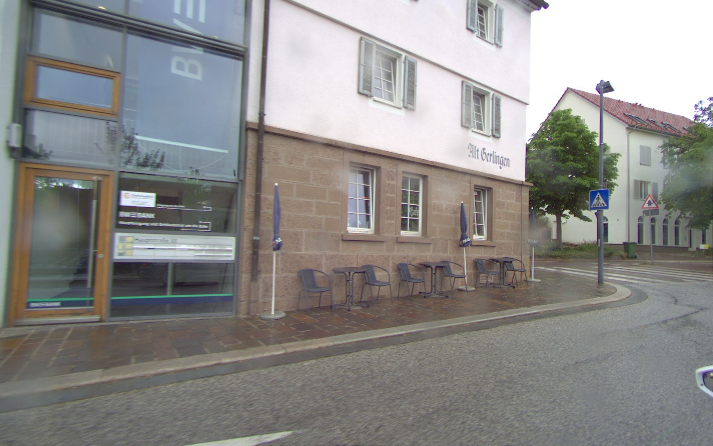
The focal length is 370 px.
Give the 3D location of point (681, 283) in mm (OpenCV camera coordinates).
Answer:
(9710, 1663, 11030)

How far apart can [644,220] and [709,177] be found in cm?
1865

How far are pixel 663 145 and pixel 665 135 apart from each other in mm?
8503

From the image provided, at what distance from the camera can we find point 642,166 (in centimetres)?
3282

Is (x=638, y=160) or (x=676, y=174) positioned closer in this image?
(x=676, y=174)

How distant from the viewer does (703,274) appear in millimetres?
13014

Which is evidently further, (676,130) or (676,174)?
(676,130)

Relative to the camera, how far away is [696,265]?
1616 cm

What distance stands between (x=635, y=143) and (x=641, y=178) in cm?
314

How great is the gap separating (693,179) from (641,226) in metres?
18.7

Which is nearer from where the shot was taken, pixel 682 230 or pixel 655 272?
pixel 655 272

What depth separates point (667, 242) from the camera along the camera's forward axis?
33.9 metres

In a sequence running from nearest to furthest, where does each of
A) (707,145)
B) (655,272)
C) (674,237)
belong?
(655,272) → (707,145) → (674,237)

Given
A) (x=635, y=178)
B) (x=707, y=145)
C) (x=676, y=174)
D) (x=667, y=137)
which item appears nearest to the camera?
(x=707, y=145)

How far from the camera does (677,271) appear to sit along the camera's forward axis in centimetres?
1405

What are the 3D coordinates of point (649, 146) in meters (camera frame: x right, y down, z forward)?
(26.42, -6.92, 33.29)

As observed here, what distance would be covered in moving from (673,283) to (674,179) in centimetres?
1159

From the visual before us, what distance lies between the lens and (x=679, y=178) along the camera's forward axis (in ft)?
58.7

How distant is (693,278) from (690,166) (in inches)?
261

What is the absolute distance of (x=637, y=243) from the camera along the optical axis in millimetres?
32266

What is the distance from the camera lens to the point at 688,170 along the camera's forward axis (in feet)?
56.1

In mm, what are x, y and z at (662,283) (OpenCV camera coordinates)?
(8897, 1635, 10733)

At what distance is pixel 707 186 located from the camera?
18031 mm
